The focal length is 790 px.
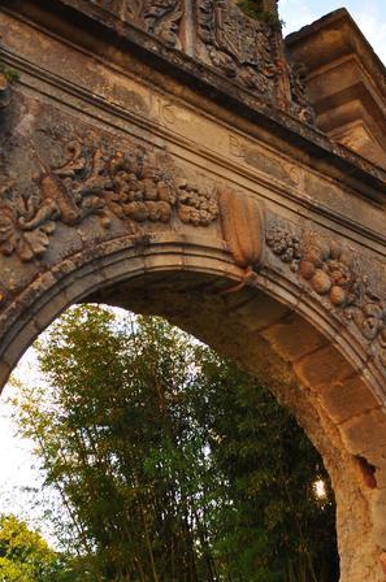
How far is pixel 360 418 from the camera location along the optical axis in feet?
15.7

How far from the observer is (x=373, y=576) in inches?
180

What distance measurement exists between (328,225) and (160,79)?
1.45 metres

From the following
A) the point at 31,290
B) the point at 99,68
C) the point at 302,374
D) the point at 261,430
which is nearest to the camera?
the point at 31,290

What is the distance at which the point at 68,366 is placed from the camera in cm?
898

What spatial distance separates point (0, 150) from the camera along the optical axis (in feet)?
11.1

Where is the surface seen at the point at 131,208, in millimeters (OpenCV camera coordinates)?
(-292, -395, 3794)

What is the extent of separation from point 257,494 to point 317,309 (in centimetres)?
406

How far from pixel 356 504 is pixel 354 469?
208 mm

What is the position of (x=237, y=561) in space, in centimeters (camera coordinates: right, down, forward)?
(49, 303, 880)

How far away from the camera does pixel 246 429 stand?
806 cm

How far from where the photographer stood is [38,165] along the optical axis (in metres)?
3.52

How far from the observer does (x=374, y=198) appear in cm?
542

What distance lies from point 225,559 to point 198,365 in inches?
89.2

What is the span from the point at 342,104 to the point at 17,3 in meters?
2.80

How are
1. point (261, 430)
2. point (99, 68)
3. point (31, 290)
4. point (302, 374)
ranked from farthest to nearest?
point (261, 430) > point (302, 374) > point (99, 68) > point (31, 290)

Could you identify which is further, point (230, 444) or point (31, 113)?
point (230, 444)

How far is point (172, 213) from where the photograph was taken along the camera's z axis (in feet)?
13.1

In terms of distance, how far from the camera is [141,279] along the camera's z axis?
4010 mm

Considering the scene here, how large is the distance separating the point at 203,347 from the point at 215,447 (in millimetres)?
1249

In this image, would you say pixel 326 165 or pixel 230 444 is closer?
pixel 326 165

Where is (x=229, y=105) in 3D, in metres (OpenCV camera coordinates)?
(0.21, -1.05, 4.49)

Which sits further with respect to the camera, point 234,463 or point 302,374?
point 234,463
